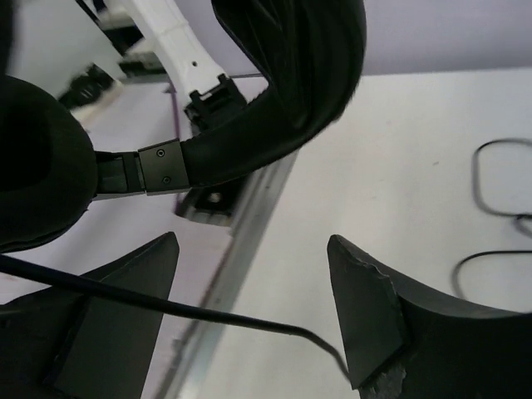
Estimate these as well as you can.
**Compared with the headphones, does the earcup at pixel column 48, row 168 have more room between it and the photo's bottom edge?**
No.

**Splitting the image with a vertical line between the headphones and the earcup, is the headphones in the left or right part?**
Right.

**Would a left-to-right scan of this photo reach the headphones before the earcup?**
No.

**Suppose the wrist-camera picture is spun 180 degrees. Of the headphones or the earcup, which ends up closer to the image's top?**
The earcup.

